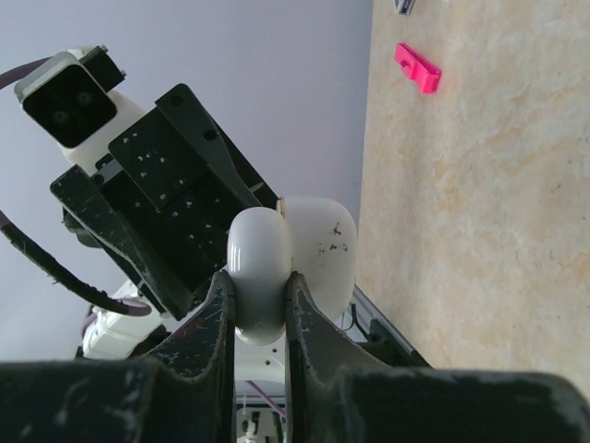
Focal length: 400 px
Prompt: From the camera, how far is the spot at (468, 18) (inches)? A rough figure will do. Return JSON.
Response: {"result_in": 17}

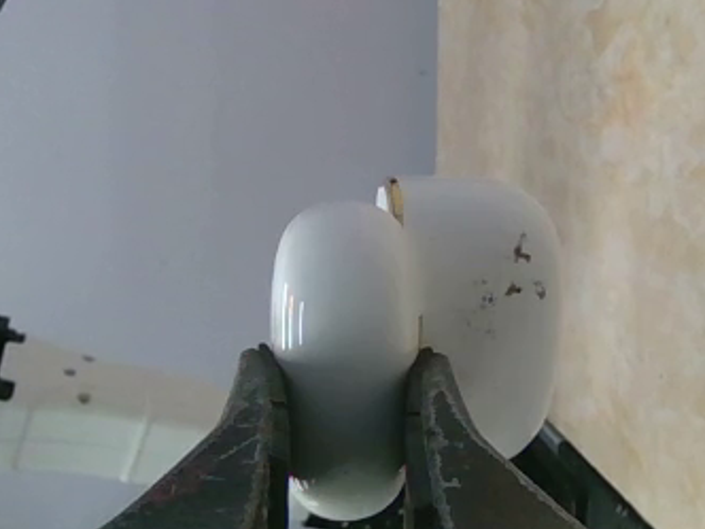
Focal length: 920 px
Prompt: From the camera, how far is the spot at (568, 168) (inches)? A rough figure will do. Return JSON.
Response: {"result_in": 21}

